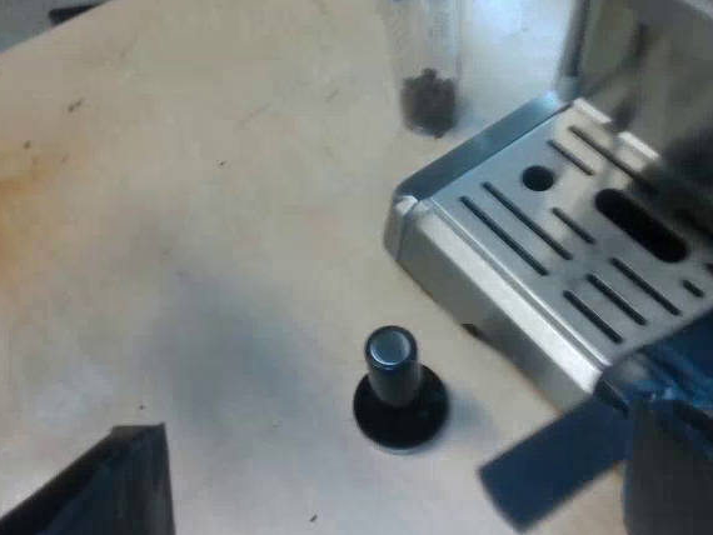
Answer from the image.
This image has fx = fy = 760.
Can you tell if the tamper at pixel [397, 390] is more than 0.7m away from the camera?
no
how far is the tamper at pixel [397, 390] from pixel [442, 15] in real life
0.219m
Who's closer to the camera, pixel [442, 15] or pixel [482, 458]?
pixel [482, 458]
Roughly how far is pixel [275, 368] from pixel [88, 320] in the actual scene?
0.122m
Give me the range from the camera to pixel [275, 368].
0.428m
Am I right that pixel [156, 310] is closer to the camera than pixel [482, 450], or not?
no
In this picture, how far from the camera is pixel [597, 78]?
0.411m
